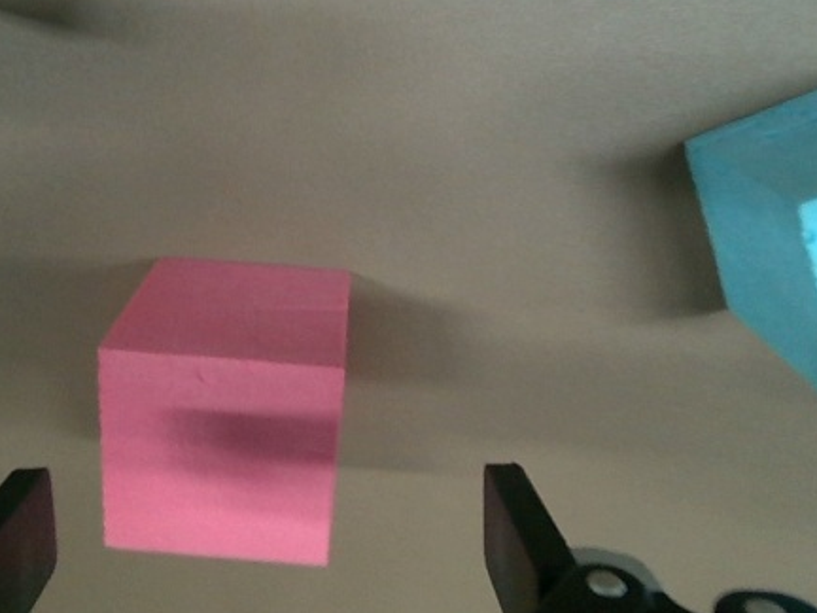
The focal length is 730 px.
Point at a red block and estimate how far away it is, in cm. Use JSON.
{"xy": [224, 356], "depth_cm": 16.9}
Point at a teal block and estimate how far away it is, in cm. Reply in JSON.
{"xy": [808, 186], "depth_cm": 16.1}
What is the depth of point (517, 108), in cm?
20.6
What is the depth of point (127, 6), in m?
0.202
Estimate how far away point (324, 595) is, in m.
0.265
